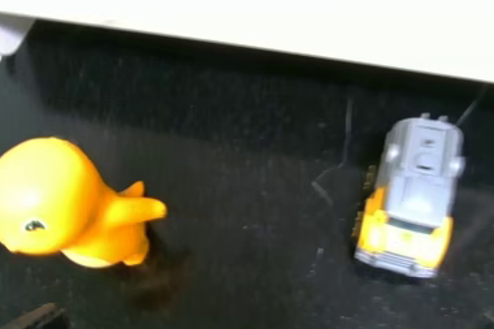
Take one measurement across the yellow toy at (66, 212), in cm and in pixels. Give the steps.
Actual span ≈ 5.8 cm
Edge pixels: (47, 253), (91, 164)
Apparent span = √((91 − 47)² + (253 − 164)²) = 99 px
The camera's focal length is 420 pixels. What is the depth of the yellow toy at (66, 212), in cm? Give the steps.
Distance = focal length × actual span / apparent span = 420 × 5.8 / 99 = 24.6 cm
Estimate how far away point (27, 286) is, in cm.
34.5
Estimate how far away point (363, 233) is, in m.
0.307
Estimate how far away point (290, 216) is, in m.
0.352
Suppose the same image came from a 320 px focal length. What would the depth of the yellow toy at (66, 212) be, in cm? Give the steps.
Distance = focal length × actual span / apparent span = 320 × 5.8 / 99 = 18.7 cm
